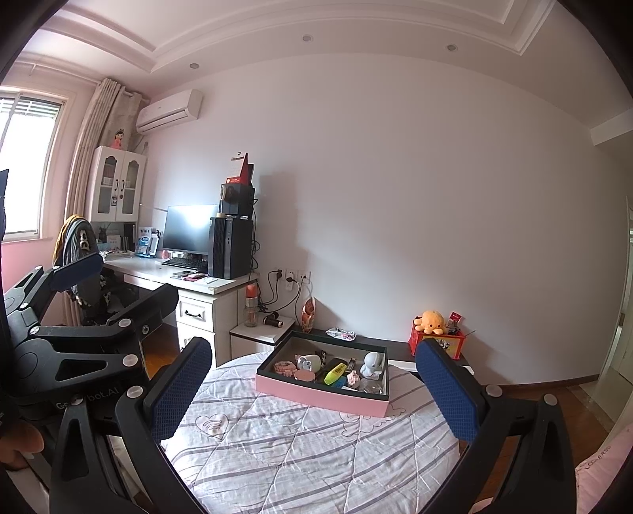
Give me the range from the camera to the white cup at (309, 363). It's about 21.9 in away.
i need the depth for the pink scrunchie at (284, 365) 22.4 in from the camera.
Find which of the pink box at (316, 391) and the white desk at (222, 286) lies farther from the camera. The white desk.
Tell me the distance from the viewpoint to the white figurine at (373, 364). Somewhere near 21.9 in.
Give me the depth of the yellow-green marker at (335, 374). Depth: 21.0 in.
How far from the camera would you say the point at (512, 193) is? 49.0 in or so.
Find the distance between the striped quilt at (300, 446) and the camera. About 13.2 in from the camera.
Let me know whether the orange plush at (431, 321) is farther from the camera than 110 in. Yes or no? no
